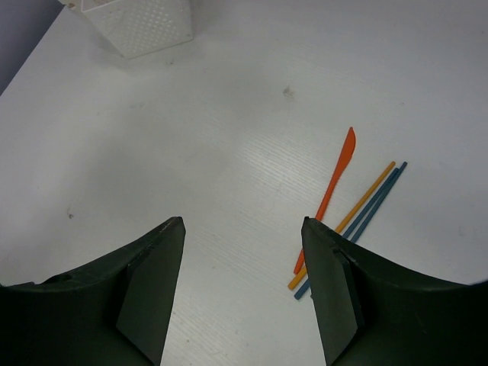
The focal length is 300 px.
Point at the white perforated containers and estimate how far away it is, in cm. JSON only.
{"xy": [146, 23], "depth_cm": 42.0}
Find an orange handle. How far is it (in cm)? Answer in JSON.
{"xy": [365, 200], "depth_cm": 34.0}
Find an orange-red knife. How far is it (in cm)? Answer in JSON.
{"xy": [335, 177], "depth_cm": 35.4}
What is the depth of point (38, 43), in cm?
58.2
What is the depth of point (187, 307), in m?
0.358
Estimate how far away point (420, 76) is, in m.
0.363
